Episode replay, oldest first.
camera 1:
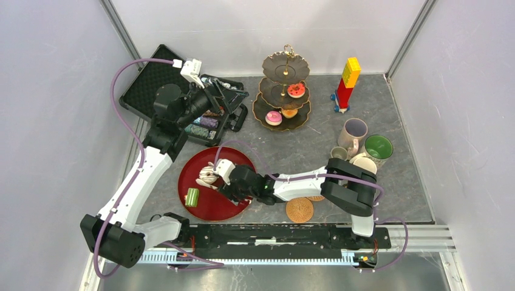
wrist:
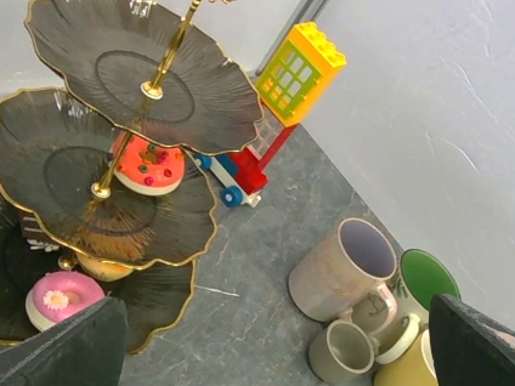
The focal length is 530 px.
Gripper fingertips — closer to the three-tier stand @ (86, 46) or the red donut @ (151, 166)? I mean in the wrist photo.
the three-tier stand
